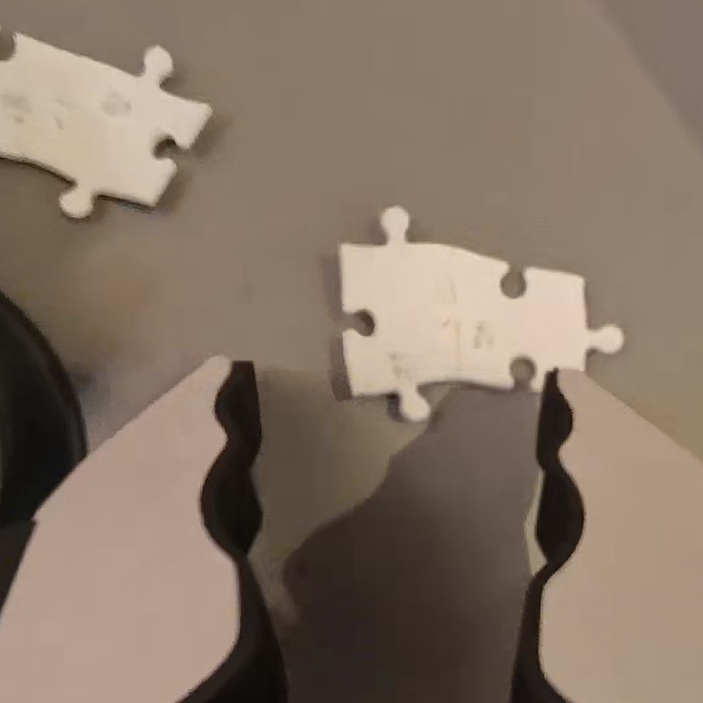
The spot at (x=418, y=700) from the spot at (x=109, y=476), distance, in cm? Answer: That's roughly 8.0 centimeters.
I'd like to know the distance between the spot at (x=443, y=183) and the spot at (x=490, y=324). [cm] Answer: Roughly 3.2 centimeters.
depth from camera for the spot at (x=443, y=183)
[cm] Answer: It's about 16.1 centimeters away.
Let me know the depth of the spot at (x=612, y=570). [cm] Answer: Maybe 7.9 centimeters.
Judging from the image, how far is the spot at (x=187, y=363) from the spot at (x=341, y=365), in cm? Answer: Straight line: 3.1 centimeters.
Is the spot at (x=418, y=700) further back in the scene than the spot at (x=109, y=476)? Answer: Yes.
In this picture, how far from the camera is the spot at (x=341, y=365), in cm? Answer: The camera is 15.2 centimeters from the spot at (x=341, y=365).
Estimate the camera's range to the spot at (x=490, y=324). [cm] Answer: Close to 15.4 centimeters.
